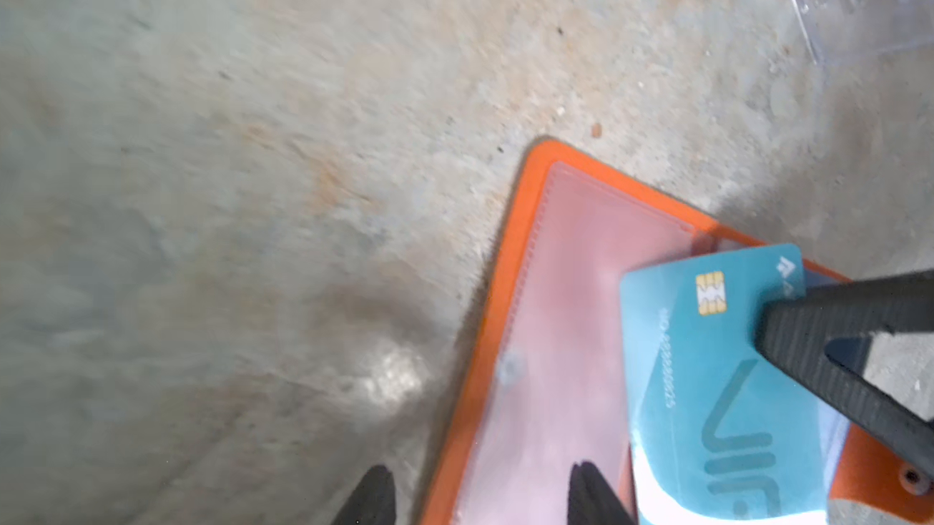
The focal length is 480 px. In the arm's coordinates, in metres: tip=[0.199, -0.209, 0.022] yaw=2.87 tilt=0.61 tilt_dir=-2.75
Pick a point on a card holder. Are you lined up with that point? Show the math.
Card holder: at (530, 352)
Going straight down, the gripper lands at: (437, 445)
Offset right in the picture ≈ 0.025 m
Offset up in the picture ≈ 0.015 m
Picture right, in the arm's axes = (cos(yaw), sin(yaw)) = (cos(2.87), sin(2.87)) = (-0.963, 0.268)
Picture up, in the arm's axes = (-sin(yaw), cos(yaw)) = (-0.268, -0.963)
Move = offset right × picture right + offset up × picture up = 0.025 × (-0.963, 0.268) + 0.015 × (-0.268, -0.963) = (-0.028, -0.008) m
Goal = tip + move = (0.199, -0.209) + (-0.028, -0.008) = (0.171, -0.217) m
Length of the move = √((-0.028)² + (-0.008)²) = 0.029 m
Lined up (within 0.02 m)? 0.029 ≥ 0.02, so no
